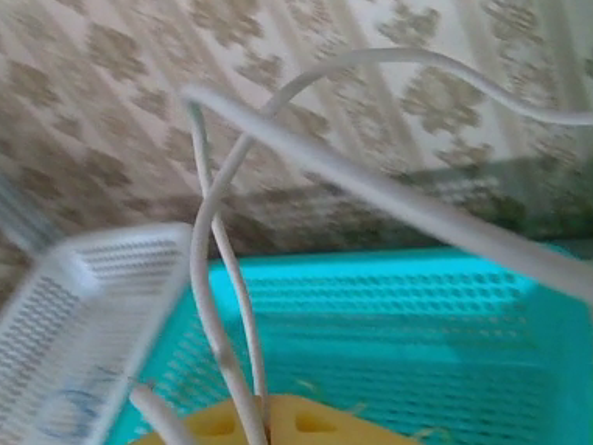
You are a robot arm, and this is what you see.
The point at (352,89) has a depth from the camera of 52.3 cm.
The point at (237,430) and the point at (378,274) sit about 42.1 cm from each other.
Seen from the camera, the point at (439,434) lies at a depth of 48.1 cm.
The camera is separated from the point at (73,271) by 77.8 cm.
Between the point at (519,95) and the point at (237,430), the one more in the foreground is the point at (237,430).
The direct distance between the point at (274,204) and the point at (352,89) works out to 19.7 cm.
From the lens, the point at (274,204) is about 68.0 cm away.
